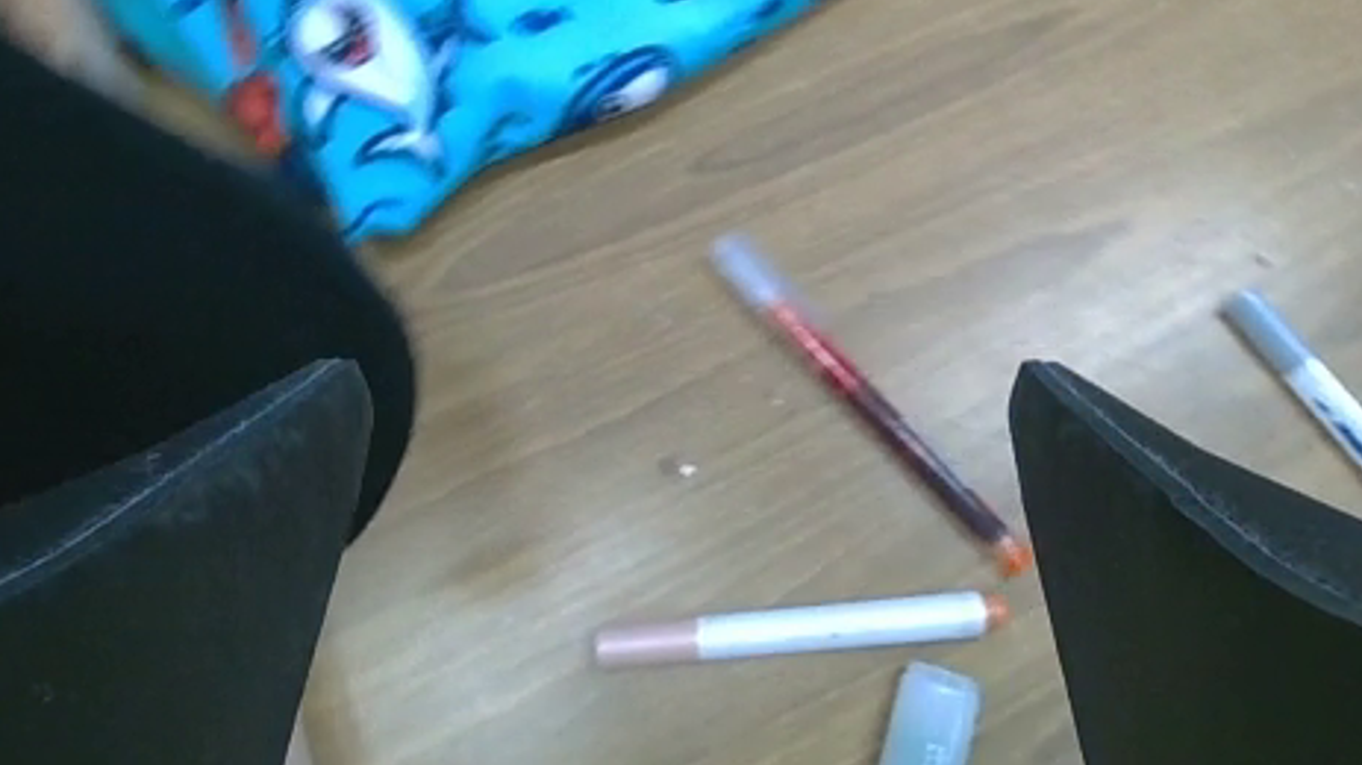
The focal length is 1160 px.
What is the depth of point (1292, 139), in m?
0.41
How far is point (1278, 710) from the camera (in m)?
0.08
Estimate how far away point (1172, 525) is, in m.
0.10
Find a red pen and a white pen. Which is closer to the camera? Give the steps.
Red pen: at (742, 266), depth ~ 38.4 cm
White pen: at (945, 613), depth ~ 34.5 cm
Compare the depths: 34.5 < 38.4
Closer: white pen
